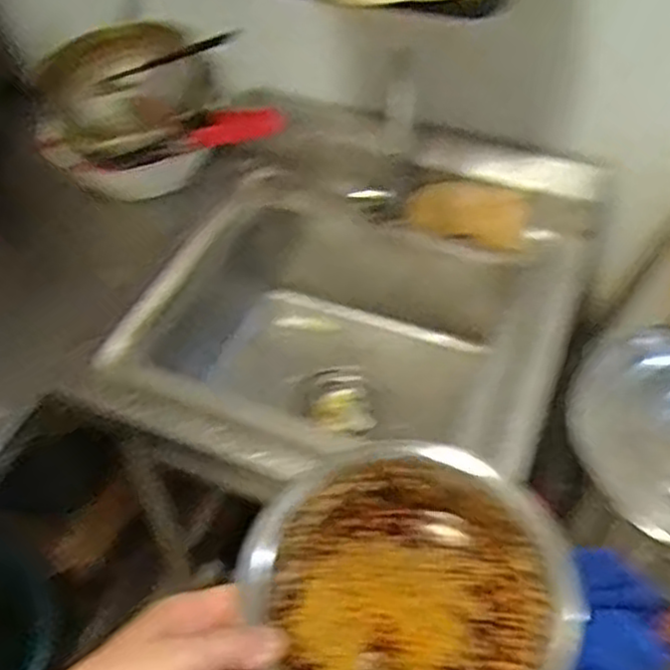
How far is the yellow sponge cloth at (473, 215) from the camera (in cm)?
101.7
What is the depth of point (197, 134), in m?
0.994
